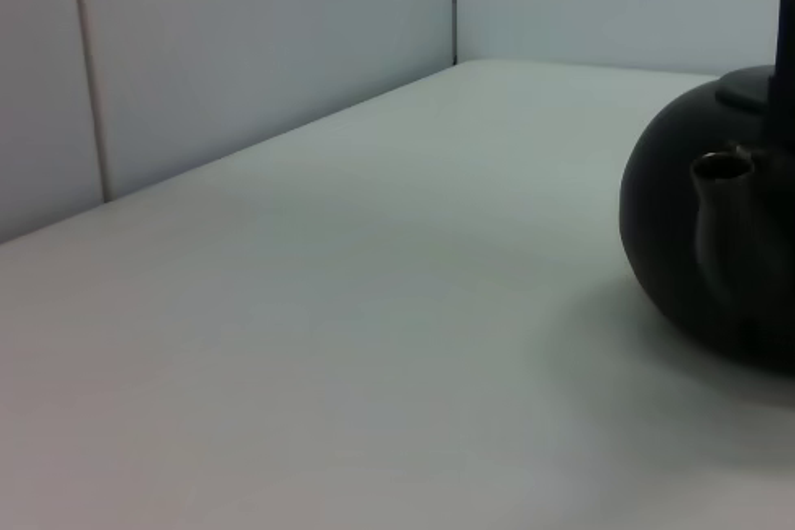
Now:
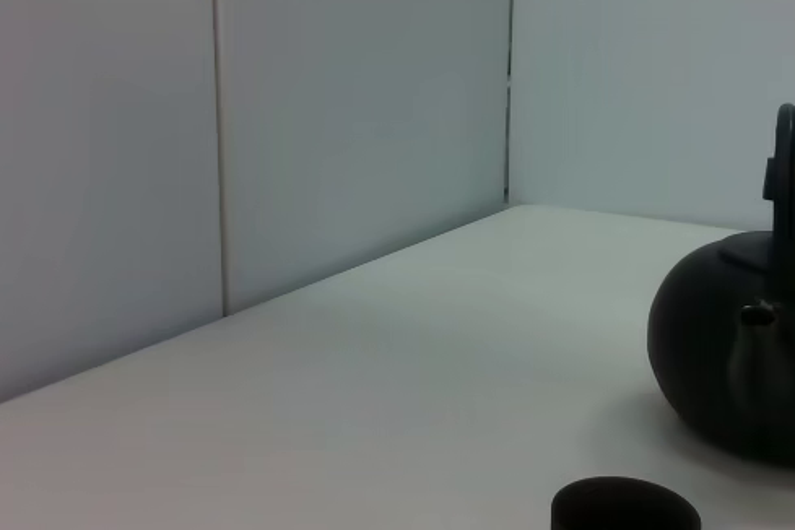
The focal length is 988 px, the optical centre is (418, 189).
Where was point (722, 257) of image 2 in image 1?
[720, 99]
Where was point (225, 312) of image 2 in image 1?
[105, 197]
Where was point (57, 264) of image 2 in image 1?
out of view
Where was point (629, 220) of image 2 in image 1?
[595, 73]
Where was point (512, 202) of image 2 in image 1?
[462, 57]
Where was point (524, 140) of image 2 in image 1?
out of view
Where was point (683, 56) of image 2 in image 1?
out of view
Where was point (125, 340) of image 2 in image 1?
out of view
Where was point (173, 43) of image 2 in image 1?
out of view
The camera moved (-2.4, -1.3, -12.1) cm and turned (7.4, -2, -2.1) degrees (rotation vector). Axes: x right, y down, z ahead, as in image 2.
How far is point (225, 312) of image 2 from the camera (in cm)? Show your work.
In image 1: (105, 197)
Lens distortion: small
Corrected for the turn = (105, 197) rotated by (-7.4, 2, 2.1) degrees = (138, 314)
Disparity in x = 138 - 225 = -87 px
Pixels from centre = 138 - 418 = -280 px
Depth = (focal length × move right - pixels from centre × move ahead) / disparity = (988 × (-2.4) - (-280) × (-12.1)) / (-87) = (-2371.2 - 3388) / (-87) = -5759.2 / (-87) = 66.2 cm
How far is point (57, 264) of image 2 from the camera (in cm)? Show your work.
In image 1: out of view, so can't triangulate
Depth ≈ 53.2 cm
